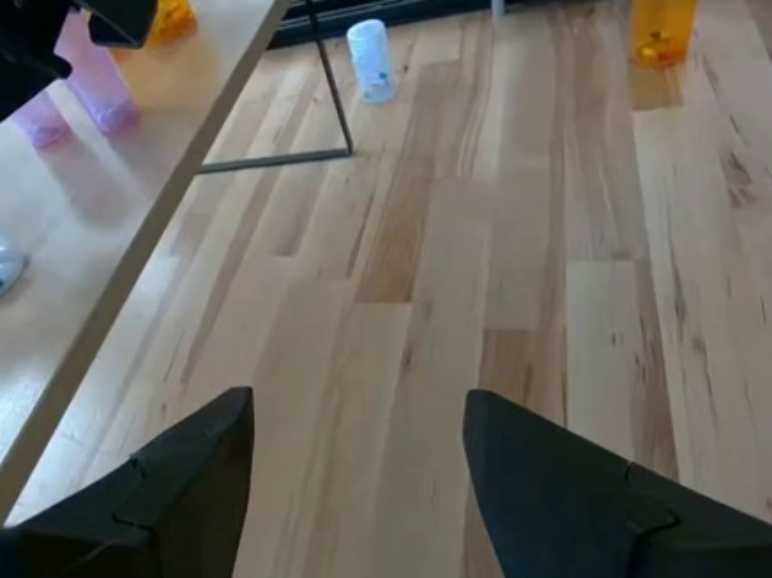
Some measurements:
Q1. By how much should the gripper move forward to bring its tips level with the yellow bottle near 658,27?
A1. Roughly 36.4 cm

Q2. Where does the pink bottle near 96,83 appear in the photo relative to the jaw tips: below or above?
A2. Above

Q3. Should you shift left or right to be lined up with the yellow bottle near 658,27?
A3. Right

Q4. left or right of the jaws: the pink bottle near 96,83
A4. Left

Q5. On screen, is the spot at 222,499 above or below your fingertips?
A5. Below

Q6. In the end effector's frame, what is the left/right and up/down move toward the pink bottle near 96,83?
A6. 11.9 cm left, then 6.8 cm up

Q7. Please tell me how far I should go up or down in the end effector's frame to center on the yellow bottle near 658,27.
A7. 11.3 cm up

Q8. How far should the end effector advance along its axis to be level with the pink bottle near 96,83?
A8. Roughly 20.1 cm

